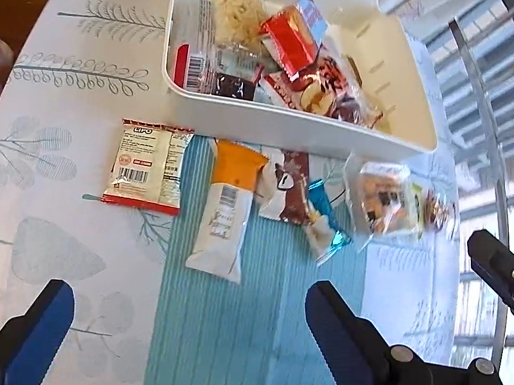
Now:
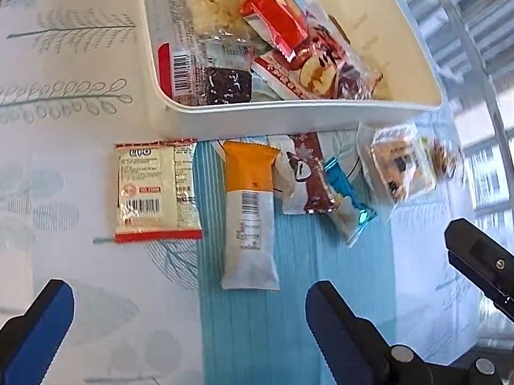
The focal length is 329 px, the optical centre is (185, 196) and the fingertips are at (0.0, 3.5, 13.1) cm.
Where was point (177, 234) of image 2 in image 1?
[156, 207]
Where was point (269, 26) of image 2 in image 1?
[278, 46]
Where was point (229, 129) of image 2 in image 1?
[226, 128]
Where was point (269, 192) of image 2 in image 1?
[249, 191]
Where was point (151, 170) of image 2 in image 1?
[148, 147]
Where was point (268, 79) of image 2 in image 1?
[272, 96]
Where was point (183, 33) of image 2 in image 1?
[205, 41]
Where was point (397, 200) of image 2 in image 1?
[374, 230]
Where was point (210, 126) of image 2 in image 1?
[208, 119]
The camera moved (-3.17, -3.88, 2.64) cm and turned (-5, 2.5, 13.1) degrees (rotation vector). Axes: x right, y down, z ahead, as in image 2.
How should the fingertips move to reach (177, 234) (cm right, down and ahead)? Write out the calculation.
Same point in image 1: (156, 207)
Lens distortion: small
Corrected for the turn = (156, 207) rotated by (5, -2.5, -13.1) degrees = (142, 186)
Parallax in y = 186 - 234 = -48 px
Pixels from centre = 186 - 196 = -10 px
Depth = (focal length * move down - pixels from centre * move ahead) / parallax = (329 * (-3.88) - (-10) * 2.64) / (-48) = (-1276.52 - (-26.4)) / (-48) = -1250.12 / (-48) = 26.0 cm
Right of the camera = (x - centre x) * depth / focal length = (177 - 185) * 26.0 / 329 = -0.6 cm
Down from the camera = (y - centre y) * depth / focal length = (234 - 196) * 26.0 / 329 = 3.0 cm
Offset = (right, down, depth) - fingertips = (-0.6, 3.0, 26.0) - (0.0, 3.5, 13.1) = (-0.6, -0.5, 12.9) cm
Between the fingers? no
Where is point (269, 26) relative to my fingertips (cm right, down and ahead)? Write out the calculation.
Same point in image 1: (278, 46)
Lens distortion: too large to triangulate
Depth ~ 24.2 cm
Right of the camera ~ 7.0 cm
Down from the camera ~ -14.3 cm
Offset = (right, down, depth) - fingertips = (7.0, -14.3, 24.2) - (0.0, 3.5, 13.1) = (7.0, -17.8, 11.1) cm
Between the fingers? no
